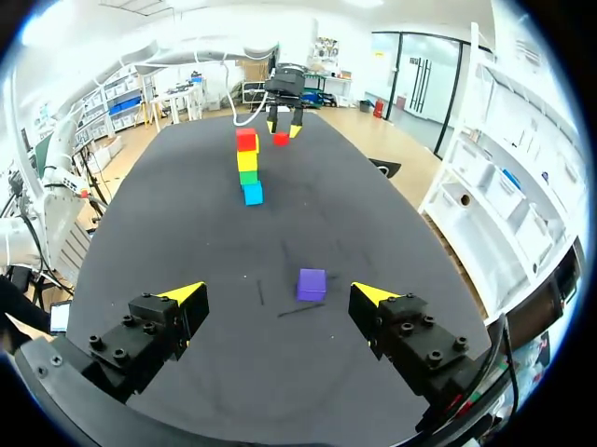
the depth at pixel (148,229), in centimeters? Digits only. 28.9
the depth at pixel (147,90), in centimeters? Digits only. 290.7
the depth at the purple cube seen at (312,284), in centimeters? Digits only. 20.9
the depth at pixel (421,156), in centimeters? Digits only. 234.2
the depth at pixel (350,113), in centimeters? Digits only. 349.1
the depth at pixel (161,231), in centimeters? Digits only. 28.9
